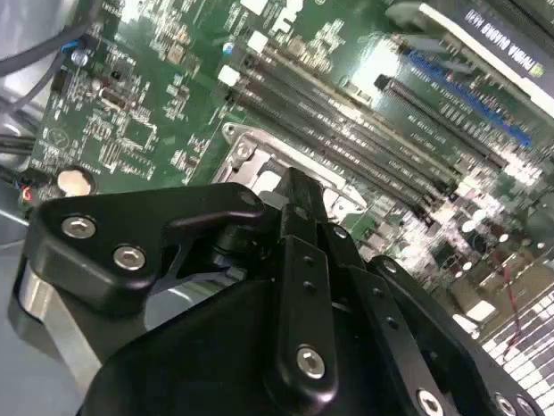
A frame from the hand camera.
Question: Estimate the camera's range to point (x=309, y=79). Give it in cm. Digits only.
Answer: 19.4

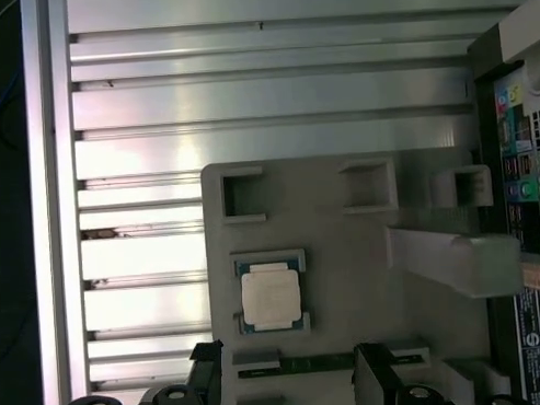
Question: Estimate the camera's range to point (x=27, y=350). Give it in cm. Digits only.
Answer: 111.7

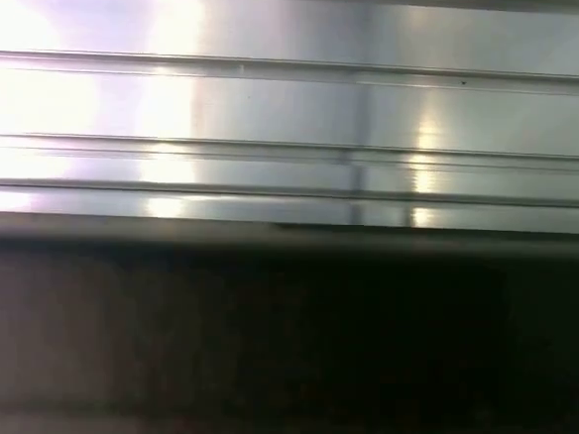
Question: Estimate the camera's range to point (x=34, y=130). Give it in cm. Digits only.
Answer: 19.4

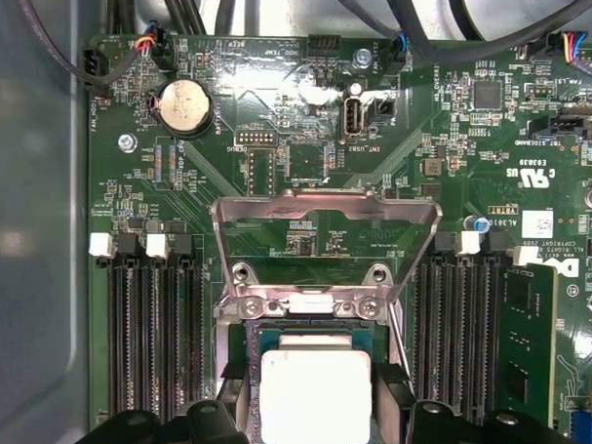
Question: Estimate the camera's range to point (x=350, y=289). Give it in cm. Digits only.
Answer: 15.7

